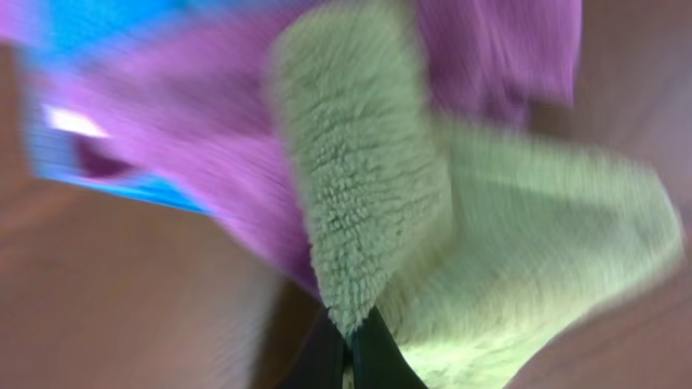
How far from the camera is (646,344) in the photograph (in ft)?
0.697

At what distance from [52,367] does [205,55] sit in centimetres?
22.4

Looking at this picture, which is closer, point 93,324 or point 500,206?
point 500,206

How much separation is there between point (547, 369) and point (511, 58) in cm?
18.6

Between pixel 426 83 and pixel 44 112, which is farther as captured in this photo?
pixel 44 112

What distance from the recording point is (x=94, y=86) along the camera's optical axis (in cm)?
17.4

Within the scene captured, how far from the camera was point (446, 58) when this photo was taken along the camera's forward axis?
169mm

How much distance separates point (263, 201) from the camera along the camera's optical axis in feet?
0.634

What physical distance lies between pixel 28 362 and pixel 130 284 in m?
0.086

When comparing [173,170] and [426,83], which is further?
[173,170]

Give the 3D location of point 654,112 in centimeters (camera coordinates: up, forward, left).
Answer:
(4.7, 20.2, -18.1)

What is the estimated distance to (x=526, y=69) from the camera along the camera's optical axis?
18.2 cm

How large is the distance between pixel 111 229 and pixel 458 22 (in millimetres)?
231

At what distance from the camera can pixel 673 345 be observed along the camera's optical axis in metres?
0.212

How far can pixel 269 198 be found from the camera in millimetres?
192

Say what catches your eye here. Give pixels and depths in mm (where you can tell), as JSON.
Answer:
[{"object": "purple cloth", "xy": [217, 162], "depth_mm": 184}, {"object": "fuzzy cloth", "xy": [368, 205]}]

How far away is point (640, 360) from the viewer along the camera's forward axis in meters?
0.213

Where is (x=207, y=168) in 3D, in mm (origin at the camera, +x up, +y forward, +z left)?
(13, 187, 73)
